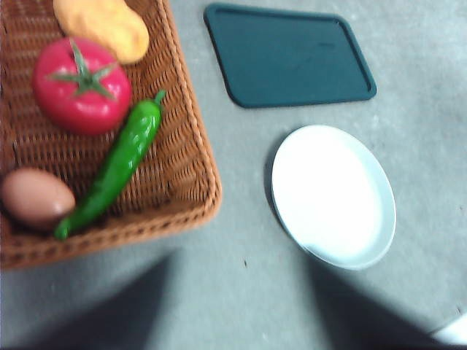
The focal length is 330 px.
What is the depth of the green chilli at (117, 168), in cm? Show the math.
Real span ≈ 2.8 cm
Opposite edges: (105, 161), (131, 177)
Apparent span = √((131 − 105)² + (177 − 161)²) = 31 px
Depth = focal length × real span ÷ apparent span = 330 × 2.8 ÷ 31 = 29.8 cm
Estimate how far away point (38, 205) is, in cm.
26.3
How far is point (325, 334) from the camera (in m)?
0.089
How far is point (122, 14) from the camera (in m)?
0.333
